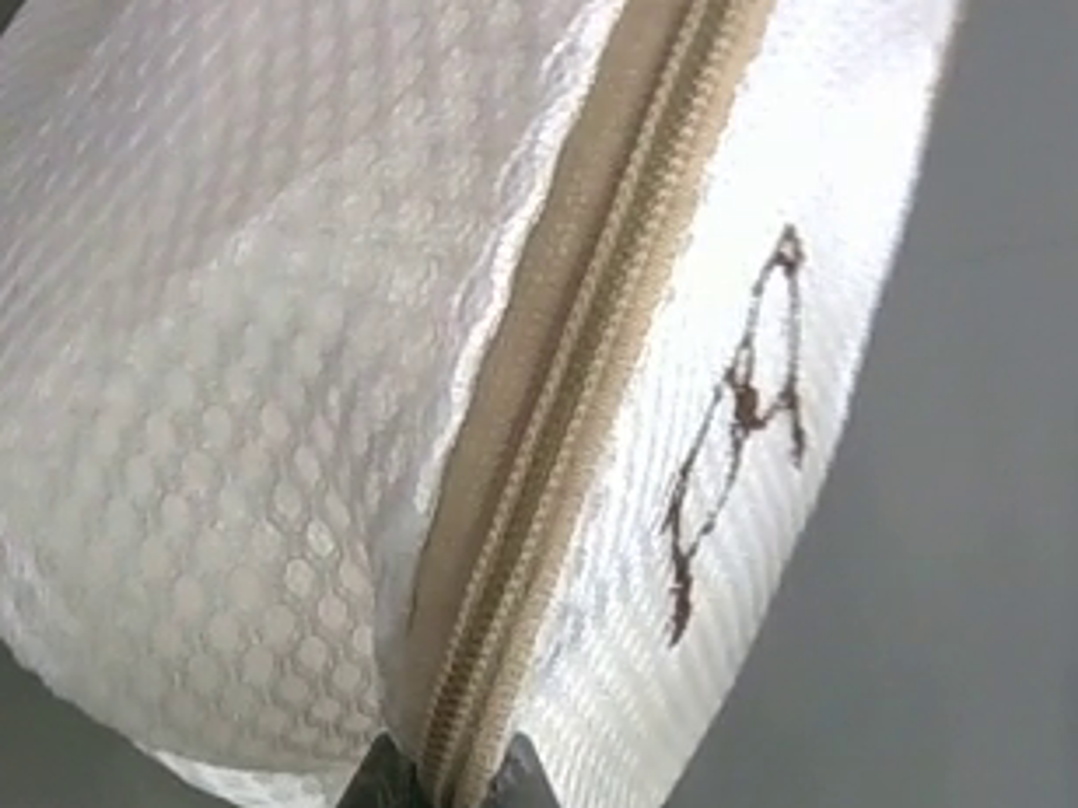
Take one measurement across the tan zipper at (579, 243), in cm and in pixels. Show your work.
Actual span ≈ 1.1 cm
Endpoints: (532, 225), (665, 278)
Span in pixels = √((665 − 532)² + (278 − 225)²) = 143 px
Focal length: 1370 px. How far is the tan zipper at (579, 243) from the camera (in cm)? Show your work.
Distance = focal length × actual span ÷ span in pixels = 1370 × 1.1 ÷ 143 = 10.5 cm
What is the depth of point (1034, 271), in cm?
36.5
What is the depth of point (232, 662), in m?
0.14
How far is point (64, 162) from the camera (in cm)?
14.8
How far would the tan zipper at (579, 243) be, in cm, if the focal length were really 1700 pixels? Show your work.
Distance = focal length × actual span ÷ span in pixels = 1700 × 1.1 ÷ 143 = 13.1 cm
